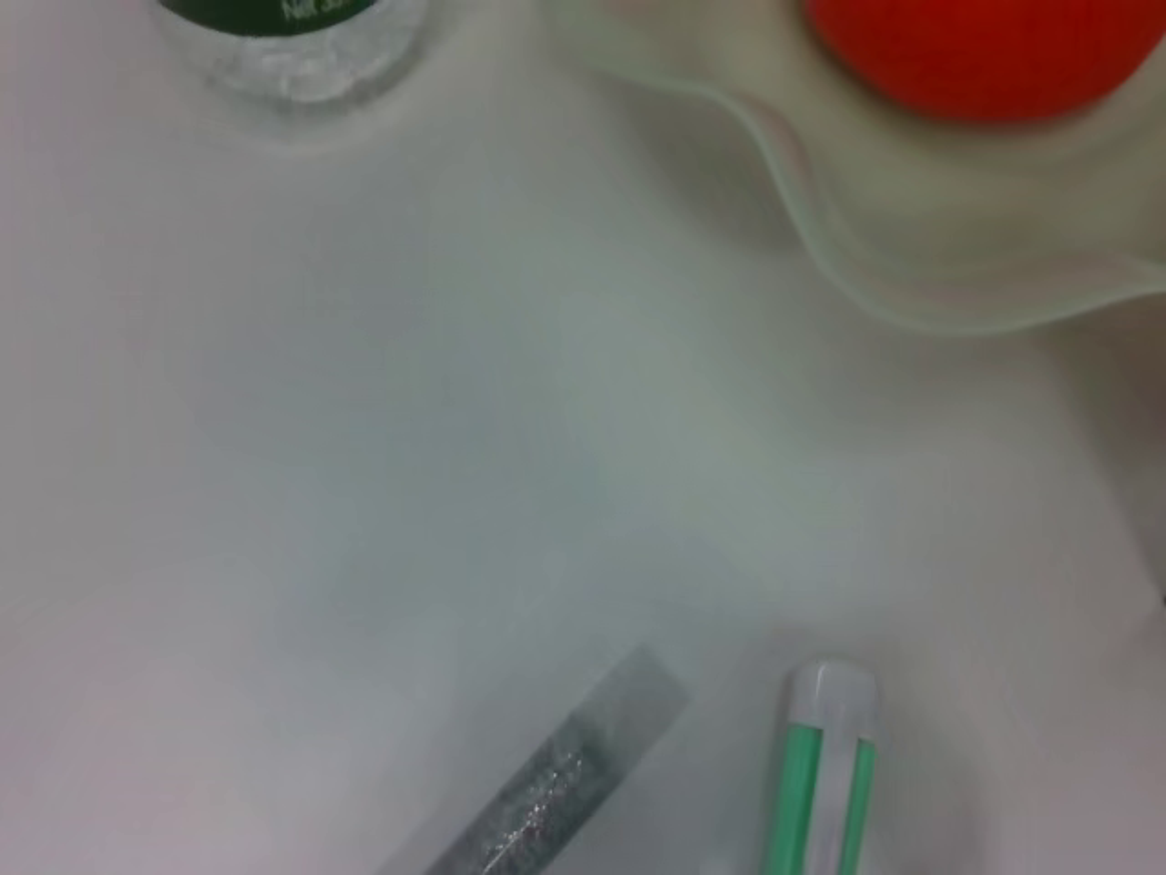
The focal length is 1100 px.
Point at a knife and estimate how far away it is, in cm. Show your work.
Pixel: (833, 784)
Edges: (783, 763), (871, 777)
Size in the image = √((871 - 783)² + (777 - 763)²) = 89 px
Actual size ≈ 1.5 cm
Depth = focal length × actual size / size in the image = 1100 × 1.5 / 89 = 18.5 cm
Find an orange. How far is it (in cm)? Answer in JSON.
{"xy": [984, 55], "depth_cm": 20.6}
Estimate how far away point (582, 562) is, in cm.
20.8
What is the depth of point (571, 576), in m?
0.207
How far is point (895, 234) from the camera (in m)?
0.226
